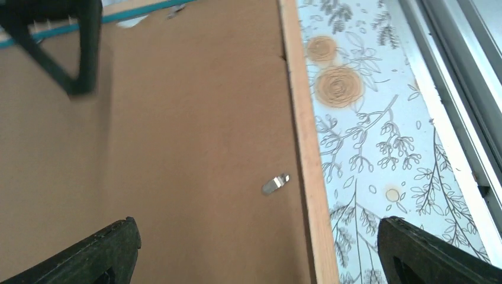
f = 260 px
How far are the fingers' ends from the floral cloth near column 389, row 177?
Approximately 13.8 cm.

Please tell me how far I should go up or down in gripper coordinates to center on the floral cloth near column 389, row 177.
Shift 3.3 cm down.

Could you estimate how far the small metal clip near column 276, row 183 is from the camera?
19.9 cm.

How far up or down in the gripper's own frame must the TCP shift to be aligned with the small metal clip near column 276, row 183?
The gripper should go 4.2 cm down.

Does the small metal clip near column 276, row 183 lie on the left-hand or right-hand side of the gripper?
My answer: right.

